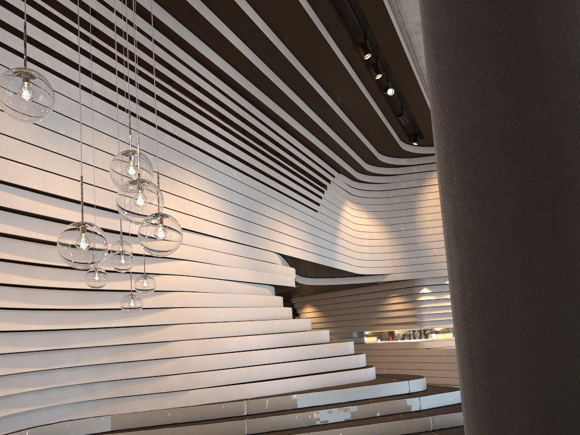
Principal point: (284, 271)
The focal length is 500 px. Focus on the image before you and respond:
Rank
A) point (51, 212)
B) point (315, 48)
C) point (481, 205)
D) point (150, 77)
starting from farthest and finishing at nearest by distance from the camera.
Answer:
point (315, 48) > point (150, 77) > point (51, 212) > point (481, 205)

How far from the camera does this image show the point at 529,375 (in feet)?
1.99

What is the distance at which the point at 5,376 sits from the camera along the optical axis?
427 centimetres

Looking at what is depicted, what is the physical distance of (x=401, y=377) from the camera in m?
6.74

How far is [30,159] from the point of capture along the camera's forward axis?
3.90m

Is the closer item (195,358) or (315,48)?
(195,358)

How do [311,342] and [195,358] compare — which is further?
[311,342]

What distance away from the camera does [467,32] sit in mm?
684

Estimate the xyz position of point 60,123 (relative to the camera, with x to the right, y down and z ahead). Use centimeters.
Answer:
(-189, -125, 422)

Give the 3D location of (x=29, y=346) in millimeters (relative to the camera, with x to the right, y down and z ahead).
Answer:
(-2222, 657, 4351)

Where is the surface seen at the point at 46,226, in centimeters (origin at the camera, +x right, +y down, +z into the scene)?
(-197, -37, 413)

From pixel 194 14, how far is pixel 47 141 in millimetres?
2804

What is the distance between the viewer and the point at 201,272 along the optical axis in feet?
19.4

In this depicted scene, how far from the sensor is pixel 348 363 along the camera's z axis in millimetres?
6666

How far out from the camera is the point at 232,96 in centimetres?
725

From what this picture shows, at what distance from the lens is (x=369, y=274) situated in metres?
12.7

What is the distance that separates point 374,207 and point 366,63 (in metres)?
4.77

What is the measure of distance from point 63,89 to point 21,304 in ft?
6.09

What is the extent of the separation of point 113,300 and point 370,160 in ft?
28.3

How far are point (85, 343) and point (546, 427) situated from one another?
15.9 ft

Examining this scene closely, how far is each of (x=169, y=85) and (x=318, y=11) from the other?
8.28 ft

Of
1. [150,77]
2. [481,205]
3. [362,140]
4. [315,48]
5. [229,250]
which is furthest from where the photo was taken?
[362,140]

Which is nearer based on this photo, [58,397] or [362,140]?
[58,397]
